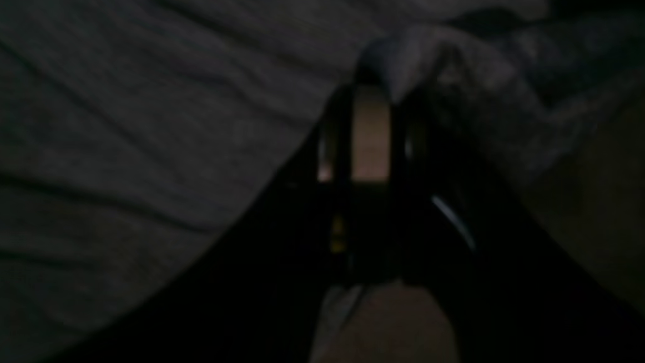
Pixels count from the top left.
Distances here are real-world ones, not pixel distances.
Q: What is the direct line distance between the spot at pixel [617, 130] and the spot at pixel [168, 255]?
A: 16.8 cm
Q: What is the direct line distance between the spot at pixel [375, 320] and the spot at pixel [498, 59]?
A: 10.9 cm
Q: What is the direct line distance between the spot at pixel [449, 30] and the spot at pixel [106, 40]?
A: 11.3 cm
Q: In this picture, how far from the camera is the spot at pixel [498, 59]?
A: 11.1 cm
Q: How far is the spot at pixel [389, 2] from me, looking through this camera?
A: 12.3 cm
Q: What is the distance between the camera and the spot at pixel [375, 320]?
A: 17.6 cm
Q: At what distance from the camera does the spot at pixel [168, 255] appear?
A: 19.6 cm
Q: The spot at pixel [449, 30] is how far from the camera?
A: 11.3 cm
